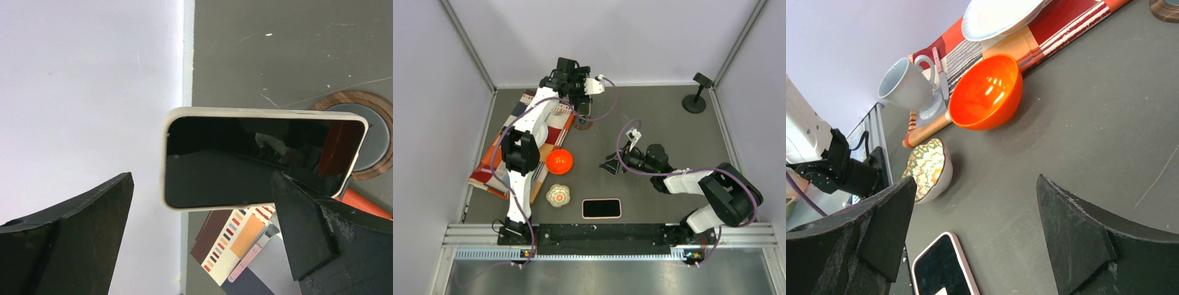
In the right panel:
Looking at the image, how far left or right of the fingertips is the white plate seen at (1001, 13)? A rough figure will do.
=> 4 cm right
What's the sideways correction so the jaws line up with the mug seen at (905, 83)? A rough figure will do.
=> 12 cm left
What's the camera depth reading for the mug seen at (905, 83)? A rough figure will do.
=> 40 cm
